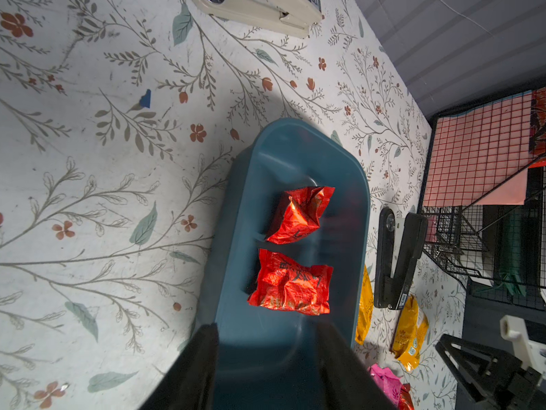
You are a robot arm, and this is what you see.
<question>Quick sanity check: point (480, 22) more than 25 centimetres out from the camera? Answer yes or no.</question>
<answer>yes</answer>
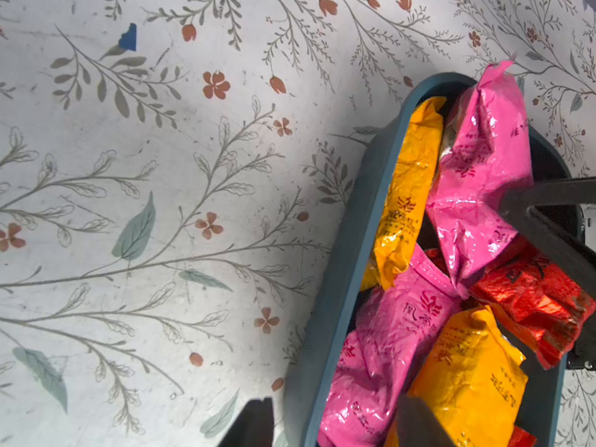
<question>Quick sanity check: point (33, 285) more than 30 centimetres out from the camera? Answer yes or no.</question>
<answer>no</answer>
